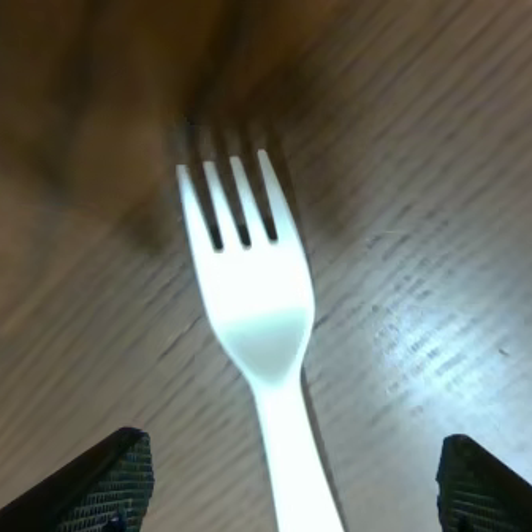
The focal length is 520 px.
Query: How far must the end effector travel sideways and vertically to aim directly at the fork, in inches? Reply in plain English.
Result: Aiming the tool tip at the fork without moving forward requires 0.3 inches left and 0.8 inches up.
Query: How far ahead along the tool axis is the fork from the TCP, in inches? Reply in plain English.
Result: The approach depth from the fingertips to the fork is about 1.4 inches.
